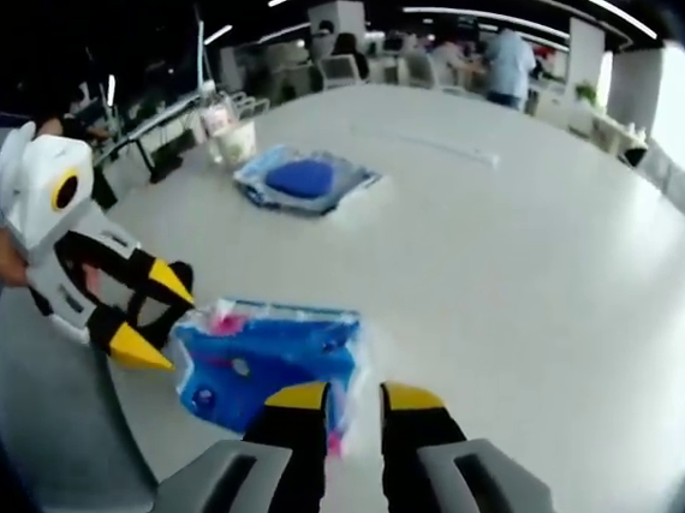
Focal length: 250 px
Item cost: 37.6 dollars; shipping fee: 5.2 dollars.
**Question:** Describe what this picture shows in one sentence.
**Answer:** Two grippers with yellow tips reach over a pale table holding blue and white plastic packs, with an office and people in the background.

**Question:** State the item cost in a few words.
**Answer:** 37.6 dollars

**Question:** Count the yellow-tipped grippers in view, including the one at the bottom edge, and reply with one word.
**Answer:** Two

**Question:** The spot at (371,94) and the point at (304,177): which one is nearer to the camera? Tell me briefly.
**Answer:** The point at (304,177) is in front.

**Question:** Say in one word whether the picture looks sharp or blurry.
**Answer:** Blurry

